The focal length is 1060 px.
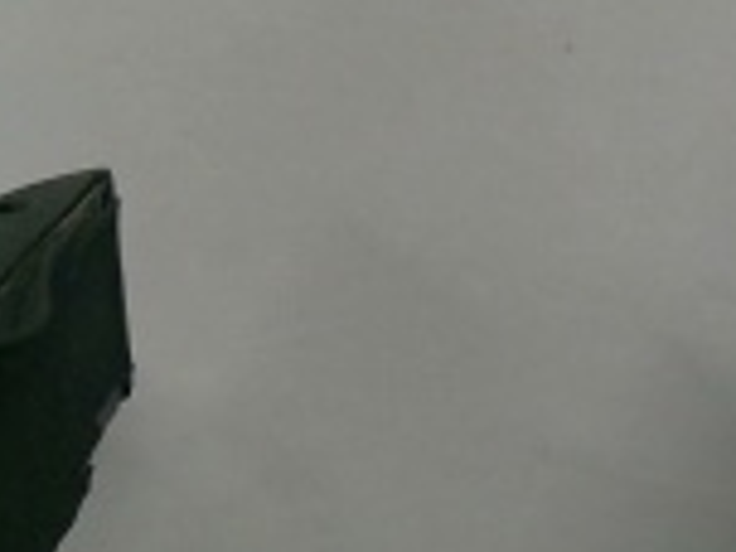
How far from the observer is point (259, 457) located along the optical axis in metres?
0.117

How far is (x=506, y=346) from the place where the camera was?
0.400 ft

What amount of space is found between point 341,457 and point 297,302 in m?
0.019

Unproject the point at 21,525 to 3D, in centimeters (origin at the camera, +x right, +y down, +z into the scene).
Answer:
(-2.4, 1.8, 7.9)

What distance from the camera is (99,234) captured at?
0.300ft

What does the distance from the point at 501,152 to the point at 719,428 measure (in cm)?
4.2

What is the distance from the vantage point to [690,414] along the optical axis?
4.69 inches

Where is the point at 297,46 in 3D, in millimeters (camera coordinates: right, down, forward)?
(-9, -30, 137)

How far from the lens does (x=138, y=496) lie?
116 mm

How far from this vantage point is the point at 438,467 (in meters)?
0.117

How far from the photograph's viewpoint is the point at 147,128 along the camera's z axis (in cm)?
13.2

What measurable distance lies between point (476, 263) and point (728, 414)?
0.110 feet

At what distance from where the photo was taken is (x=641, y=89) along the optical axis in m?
0.135

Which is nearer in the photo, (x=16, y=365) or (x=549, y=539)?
(x=16, y=365)

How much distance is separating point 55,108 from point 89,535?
2.06 inches

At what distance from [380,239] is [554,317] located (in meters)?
0.023

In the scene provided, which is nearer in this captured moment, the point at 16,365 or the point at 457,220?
the point at 16,365

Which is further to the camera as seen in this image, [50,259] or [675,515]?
[675,515]

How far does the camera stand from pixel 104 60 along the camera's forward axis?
136 millimetres

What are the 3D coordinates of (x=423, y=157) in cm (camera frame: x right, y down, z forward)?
(0.7, -1.5, 13.1)
